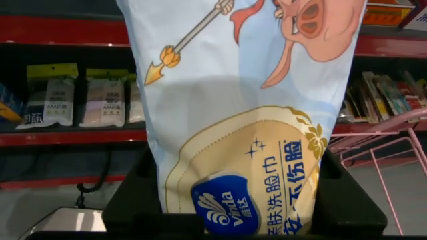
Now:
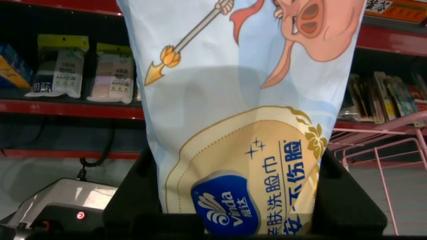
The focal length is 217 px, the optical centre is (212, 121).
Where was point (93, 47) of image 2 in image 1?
[83, 73]
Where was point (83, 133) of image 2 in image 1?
[79, 159]
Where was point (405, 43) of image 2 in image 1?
[386, 46]
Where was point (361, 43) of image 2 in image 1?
hidden
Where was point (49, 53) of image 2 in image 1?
[39, 83]
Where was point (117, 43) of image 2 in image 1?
[107, 67]
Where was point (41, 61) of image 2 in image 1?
[30, 92]
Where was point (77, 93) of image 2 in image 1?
[69, 120]
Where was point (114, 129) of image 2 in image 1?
[110, 152]
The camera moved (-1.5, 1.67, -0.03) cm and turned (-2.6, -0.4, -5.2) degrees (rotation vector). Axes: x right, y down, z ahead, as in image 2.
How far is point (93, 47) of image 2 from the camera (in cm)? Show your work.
Same point in image 1: (83, 73)
Lens distortion: small
With the camera's turn undone = (83, 73) rotated by (2.6, 0.4, 5.2) degrees = (89, 51)
Disparity in x = 89 - 93 = -4 px, too small to triangulate
Estimated depth ≈ 74.2 cm
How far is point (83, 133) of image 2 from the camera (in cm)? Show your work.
Same point in image 1: (79, 159)
Lens distortion: small
With the camera's turn undone = (79, 159) rotated by (2.6, 0.4, 5.2) degrees = (79, 137)
Disparity in x = 79 - 83 = -4 px, too small to triangulate
Estimated depth ≈ 100.8 cm
